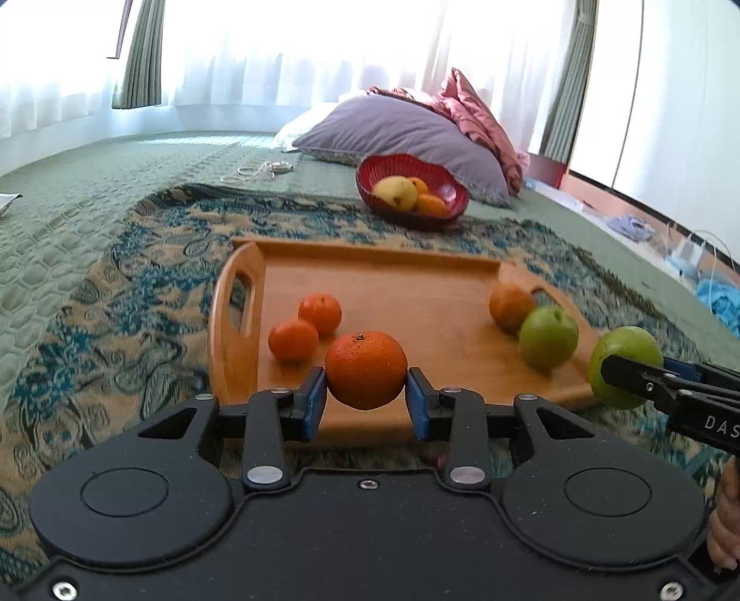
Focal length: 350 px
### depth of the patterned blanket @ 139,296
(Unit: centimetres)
Approximately 27.6 cm.

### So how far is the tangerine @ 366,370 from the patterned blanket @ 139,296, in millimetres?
About 258 mm.

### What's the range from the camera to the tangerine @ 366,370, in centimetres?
About 13.9 cm.

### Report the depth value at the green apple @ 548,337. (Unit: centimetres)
That's 26.5 cm.

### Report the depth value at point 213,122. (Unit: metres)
1.425 m, roughly.

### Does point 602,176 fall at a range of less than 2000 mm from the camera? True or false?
True.

